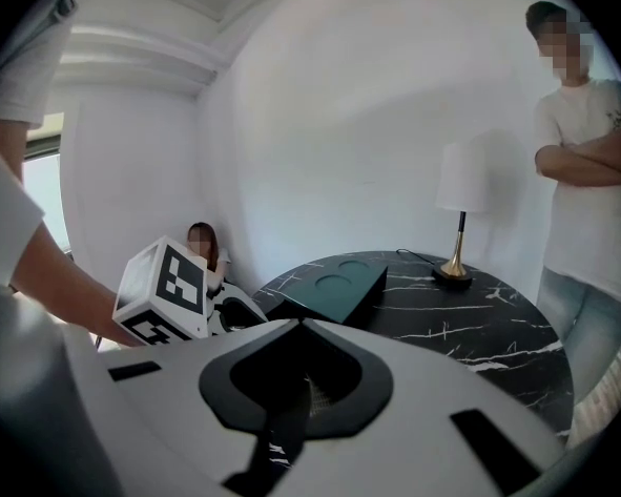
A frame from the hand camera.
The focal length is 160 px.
Question: What's the depth of the container at pixel (331, 290) in this frame?
Answer: Depth: 31.7cm.

Question: What's the depth of the spot at pixel (171, 170) in this frame?
Answer: Depth: 92.7cm.

Question: What's the depth of the spot at pixel (218, 241) in this frame?
Answer: Depth: 132.1cm.

Question: What's the depth of the spot at pixel (425, 235) in this frame?
Answer: Depth: 56.8cm.

Question: What's the depth of the spot at pixel (202, 181) in this frame?
Answer: Depth: 116.8cm.

